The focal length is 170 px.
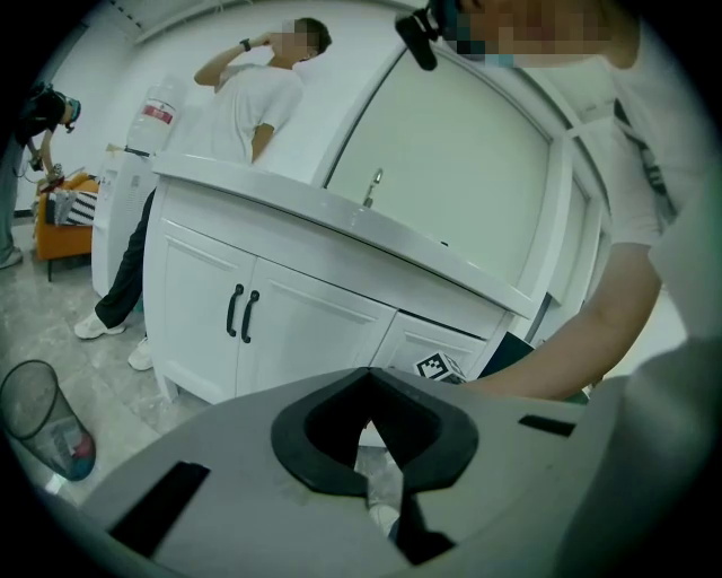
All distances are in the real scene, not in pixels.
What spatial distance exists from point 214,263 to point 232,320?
4.79 inches

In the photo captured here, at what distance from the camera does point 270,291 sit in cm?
30.0

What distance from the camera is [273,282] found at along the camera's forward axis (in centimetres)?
29.7

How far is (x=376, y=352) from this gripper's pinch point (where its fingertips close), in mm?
261

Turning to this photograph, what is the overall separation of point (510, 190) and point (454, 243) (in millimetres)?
675

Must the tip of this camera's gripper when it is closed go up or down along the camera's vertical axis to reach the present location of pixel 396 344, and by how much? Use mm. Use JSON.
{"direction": "down", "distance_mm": 72}

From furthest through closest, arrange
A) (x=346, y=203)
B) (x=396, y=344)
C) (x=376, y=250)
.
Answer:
(x=396, y=344) > (x=376, y=250) > (x=346, y=203)

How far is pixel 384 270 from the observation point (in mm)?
310

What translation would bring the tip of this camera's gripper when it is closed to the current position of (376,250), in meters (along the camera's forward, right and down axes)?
(0.189, 0.013, -0.119)

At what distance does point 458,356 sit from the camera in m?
0.386

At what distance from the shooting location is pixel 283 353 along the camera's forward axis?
334 millimetres

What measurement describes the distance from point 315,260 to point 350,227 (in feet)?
0.291

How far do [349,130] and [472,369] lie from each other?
1218mm

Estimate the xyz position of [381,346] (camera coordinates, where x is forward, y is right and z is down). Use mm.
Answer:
(352, 38, 126)

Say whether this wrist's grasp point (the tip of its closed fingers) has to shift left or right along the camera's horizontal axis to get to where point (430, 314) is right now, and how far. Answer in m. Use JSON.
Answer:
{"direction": "right", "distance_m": 0.132}

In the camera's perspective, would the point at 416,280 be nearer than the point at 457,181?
Yes

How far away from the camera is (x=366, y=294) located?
0.319m

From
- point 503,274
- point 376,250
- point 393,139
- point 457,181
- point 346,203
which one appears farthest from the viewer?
point 503,274

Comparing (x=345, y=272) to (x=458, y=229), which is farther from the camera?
(x=458, y=229)

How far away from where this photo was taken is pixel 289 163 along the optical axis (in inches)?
24.68

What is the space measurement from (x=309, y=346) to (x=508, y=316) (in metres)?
0.502

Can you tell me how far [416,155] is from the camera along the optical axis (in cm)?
82.2

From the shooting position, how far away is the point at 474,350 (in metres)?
0.388

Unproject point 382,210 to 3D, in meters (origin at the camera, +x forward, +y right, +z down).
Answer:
(0.885, 0.103, -0.420)

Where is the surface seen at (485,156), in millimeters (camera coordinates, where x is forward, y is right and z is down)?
(843, 829, -893)

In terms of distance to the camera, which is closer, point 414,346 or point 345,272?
point 345,272

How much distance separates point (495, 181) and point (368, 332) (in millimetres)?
1341
